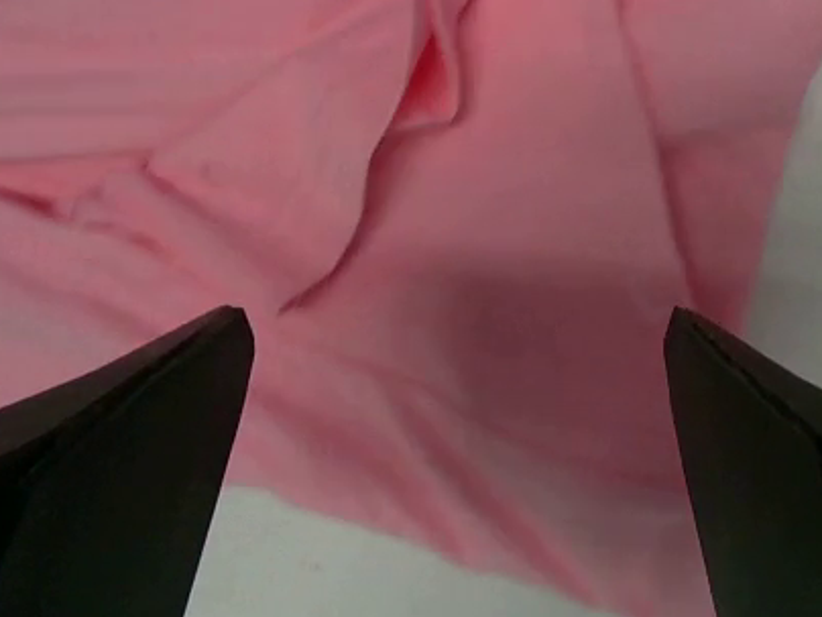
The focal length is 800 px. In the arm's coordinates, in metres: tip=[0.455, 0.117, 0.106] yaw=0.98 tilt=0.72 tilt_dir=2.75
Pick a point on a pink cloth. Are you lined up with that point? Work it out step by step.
Pink cloth: pixel (452, 113)
Where the gripper would land, going straight down: (523, 238)
Offset right in the image ≈ -0.020 m
Offset up in the image ≈ 0.036 m
Image right, in the arm's axes = (cos(yaw), sin(yaw)) = (cos(0.98), sin(0.98)) = (0.557, 0.830)
Image up, in the arm's axes = (-sin(yaw), cos(yaw)) = (-0.830, 0.557)
Move = offset right * image right + offset up * image up = -0.020 * (0.557, 0.830) + 0.036 * (-0.830, 0.557) = (-0.041, 0.003) m
Goal = tip + move = (0.455, 0.117) + (-0.041, 0.003) = (0.414, 0.120) m
Distance to move = sqrt((-0.041)^2 + 0.003^2) = 0.041 m
Lined up (within 0.02 m)? 0.041 >= 0.02, so no
